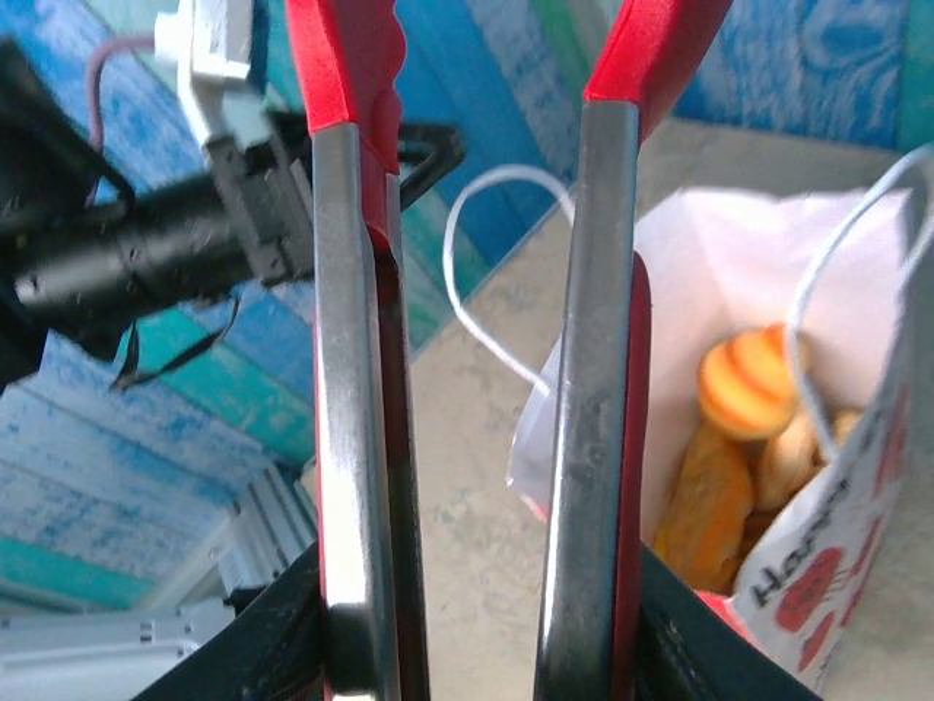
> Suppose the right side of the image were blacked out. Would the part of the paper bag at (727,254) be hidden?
Yes.
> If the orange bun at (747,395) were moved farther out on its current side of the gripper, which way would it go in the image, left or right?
Right.
